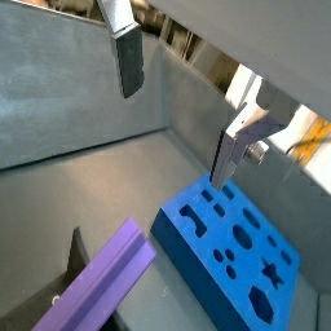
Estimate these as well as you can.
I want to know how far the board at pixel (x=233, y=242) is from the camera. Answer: It's roughly 367 millimeters from the lens.
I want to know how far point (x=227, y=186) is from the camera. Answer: It's roughly 476 millimeters from the lens.
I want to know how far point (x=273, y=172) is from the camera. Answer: It's roughly 498 millimeters from the lens.
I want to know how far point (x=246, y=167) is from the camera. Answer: It's roughly 528 millimeters from the lens.
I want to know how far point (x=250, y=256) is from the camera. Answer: It's roughly 363 millimeters from the lens.
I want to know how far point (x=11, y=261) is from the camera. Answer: It's roughly 251 millimeters from the lens.
